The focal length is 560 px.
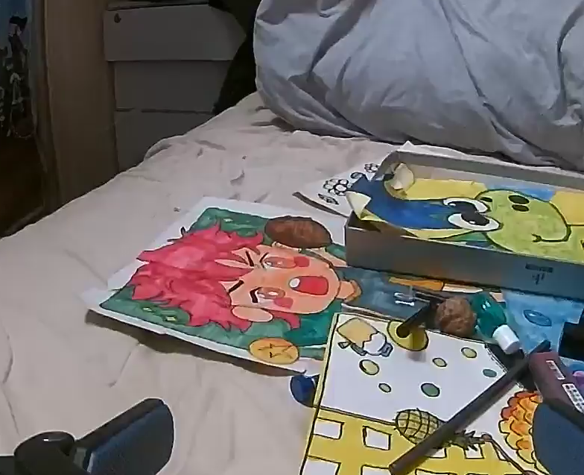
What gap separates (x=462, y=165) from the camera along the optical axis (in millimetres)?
671

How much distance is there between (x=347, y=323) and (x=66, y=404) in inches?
7.56

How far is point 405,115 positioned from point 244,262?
1.488 feet

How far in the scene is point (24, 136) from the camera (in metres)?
1.110

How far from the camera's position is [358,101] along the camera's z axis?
855 mm

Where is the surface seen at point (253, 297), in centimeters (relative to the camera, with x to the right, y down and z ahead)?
(-3.0, 4.6, 43.3)

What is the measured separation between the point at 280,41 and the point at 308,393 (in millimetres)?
707

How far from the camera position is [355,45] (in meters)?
0.864

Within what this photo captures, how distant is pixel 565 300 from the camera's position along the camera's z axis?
430 mm

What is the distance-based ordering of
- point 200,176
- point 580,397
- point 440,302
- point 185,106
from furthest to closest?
point 185,106, point 200,176, point 440,302, point 580,397

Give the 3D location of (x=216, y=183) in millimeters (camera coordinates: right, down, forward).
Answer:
(-91, -65, 665)

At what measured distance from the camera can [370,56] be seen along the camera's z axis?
84.7 centimetres

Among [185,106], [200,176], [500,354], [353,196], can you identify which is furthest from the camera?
[185,106]

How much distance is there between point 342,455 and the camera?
27.5 centimetres

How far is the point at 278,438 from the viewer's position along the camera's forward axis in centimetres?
29.2

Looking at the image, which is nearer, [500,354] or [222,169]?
[500,354]

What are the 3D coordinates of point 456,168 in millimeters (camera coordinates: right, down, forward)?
(205, -88, 675)

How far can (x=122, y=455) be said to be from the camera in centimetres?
10.5

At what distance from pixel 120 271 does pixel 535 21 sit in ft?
2.336

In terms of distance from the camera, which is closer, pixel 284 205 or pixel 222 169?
pixel 284 205

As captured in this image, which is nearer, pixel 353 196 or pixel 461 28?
pixel 353 196

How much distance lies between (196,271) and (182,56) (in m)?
0.893

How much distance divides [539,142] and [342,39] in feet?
1.175
